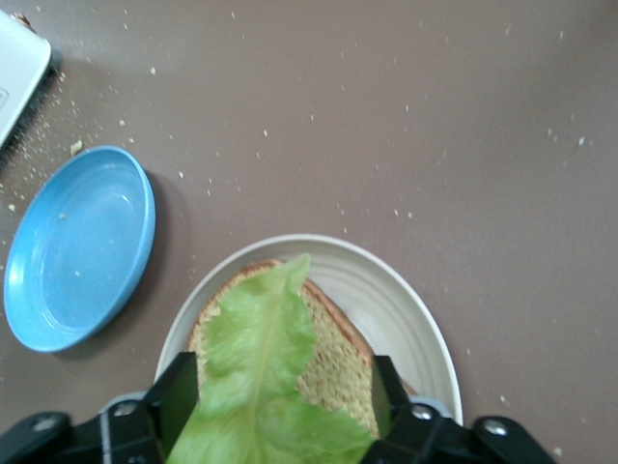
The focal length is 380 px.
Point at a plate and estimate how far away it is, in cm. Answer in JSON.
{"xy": [82, 242], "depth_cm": 38.1}
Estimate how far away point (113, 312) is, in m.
0.311
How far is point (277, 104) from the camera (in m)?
0.329
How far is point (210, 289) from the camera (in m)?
0.264
